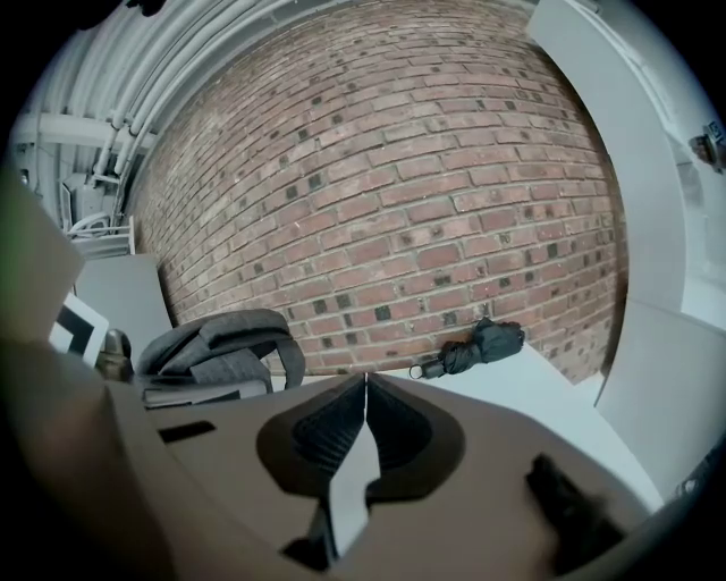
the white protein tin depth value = white protein tin not found
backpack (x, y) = column 221, row 342
